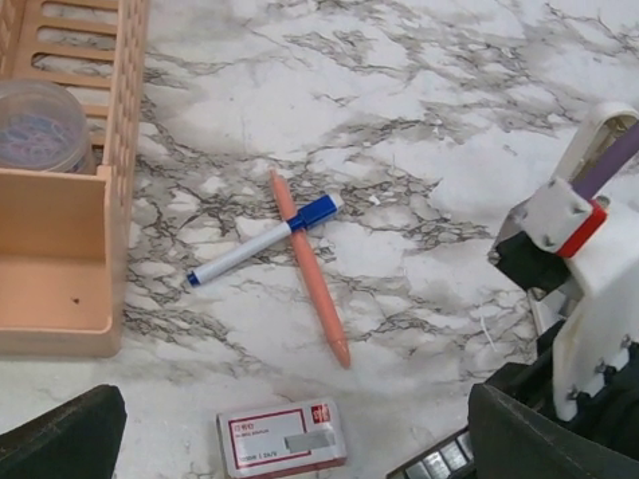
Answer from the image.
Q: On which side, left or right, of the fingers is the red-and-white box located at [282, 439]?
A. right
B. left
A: B
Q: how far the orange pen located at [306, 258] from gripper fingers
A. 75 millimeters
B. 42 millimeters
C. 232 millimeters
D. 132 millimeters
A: C
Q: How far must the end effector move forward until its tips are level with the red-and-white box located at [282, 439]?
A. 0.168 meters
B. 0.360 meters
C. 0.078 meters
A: C
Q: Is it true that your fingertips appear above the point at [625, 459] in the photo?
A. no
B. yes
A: B
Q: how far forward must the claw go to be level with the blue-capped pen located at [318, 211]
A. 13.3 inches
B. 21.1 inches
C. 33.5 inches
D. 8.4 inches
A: D
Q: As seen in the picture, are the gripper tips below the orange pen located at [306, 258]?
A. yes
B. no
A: A
